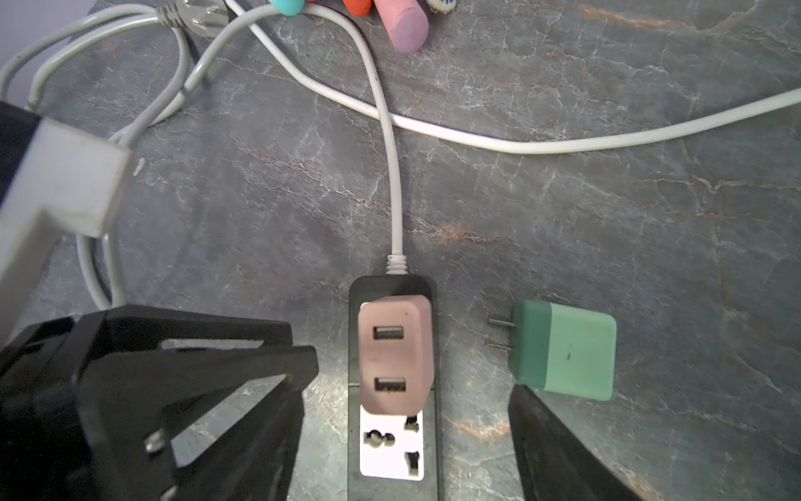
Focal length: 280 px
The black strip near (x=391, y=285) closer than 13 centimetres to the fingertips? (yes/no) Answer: yes
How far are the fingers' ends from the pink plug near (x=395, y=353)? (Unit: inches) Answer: Approximately 0.7 inches.
